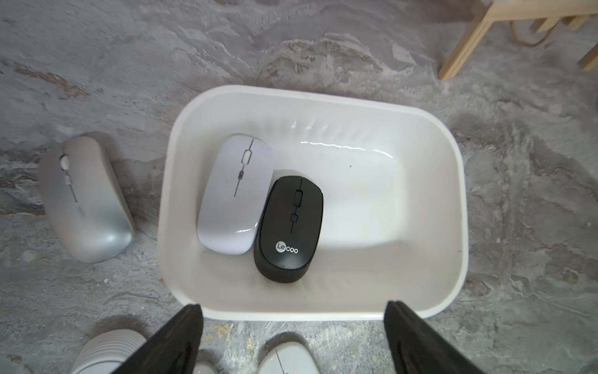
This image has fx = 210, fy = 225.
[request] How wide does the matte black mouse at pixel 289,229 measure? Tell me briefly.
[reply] Around 5.7cm, I'd say.
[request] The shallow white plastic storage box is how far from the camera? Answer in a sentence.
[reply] That's 20.5cm.
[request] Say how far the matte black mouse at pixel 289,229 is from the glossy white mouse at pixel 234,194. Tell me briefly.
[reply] Straight line: 5.8cm.
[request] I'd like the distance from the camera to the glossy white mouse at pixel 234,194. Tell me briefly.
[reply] Around 19.0cm.
